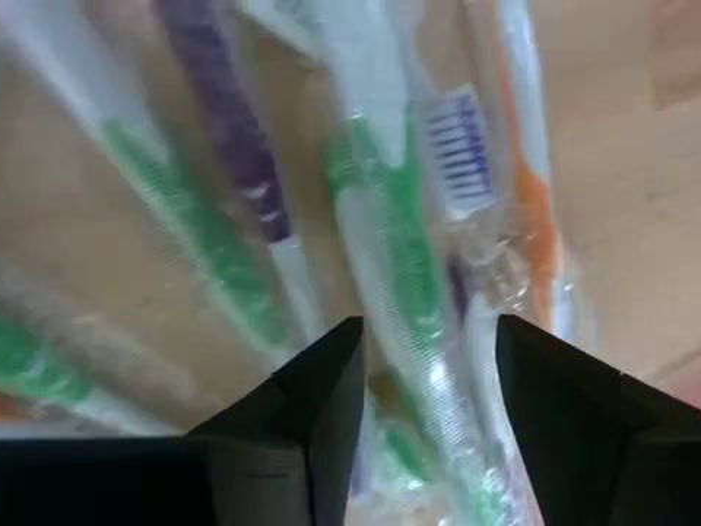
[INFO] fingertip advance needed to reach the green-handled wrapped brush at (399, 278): 0.019 m.
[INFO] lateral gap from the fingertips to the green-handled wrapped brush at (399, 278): Left: 0.010 m.
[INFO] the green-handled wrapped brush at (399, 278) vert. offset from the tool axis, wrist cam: Up: 0.008 m.
